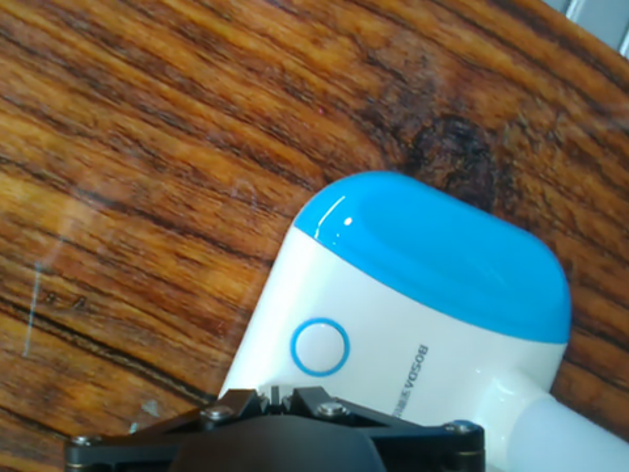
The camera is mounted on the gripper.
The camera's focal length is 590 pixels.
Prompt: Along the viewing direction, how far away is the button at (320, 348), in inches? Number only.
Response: 10.3

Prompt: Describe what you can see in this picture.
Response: A glossy white and blue plastic device lies on a brown wooden surface with dark grain. It has a round white part ringed in blue and some printed lettering. Part of a black gripper shows at the bottom, and a bit of something grey is in the top right corner.

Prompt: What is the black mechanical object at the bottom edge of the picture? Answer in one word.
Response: Gripper

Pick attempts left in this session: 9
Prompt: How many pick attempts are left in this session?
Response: There are 9 pick attempts left.

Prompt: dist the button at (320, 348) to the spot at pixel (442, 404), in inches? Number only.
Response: 2.5

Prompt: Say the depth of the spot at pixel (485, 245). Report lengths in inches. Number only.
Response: 11.3

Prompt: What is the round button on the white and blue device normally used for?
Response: It is normally pressed to operate the device, such as turning it on or off.

